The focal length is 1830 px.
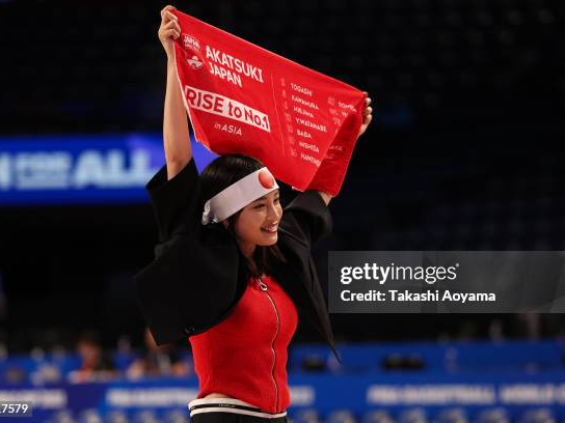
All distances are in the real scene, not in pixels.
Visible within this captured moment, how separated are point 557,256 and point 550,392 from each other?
219 inches

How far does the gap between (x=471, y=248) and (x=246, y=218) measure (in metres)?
17.2

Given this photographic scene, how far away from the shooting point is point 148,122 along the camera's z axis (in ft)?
76.6

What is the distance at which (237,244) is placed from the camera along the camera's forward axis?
5.62 m

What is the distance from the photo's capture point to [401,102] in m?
24.7

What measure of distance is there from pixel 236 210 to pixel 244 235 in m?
0.14

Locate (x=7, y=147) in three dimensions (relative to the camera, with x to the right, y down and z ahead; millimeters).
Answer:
(-3434, -799, 22914)

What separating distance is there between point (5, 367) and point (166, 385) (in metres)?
5.33

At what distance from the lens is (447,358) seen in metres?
16.5

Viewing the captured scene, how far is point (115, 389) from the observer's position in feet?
43.0

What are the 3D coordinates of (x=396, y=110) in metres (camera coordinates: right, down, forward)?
(1.53, -1.36, 24.69)

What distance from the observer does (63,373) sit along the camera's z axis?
18076 millimetres

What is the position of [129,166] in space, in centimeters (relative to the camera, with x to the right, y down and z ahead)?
(-188, -55, 2248)

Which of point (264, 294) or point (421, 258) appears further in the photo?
point (421, 258)

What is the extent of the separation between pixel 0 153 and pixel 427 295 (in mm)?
16365

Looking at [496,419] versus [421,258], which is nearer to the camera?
[421,258]

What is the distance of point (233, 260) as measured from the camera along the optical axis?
5.40 metres

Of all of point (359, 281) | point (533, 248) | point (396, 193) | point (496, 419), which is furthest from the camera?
point (396, 193)

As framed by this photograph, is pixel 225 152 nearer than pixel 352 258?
Yes

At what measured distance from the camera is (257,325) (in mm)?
5456

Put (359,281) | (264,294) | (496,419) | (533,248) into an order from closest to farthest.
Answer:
(264,294)
(359,281)
(496,419)
(533,248)

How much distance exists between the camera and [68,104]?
81.6ft

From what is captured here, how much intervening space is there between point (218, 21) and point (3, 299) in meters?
6.27
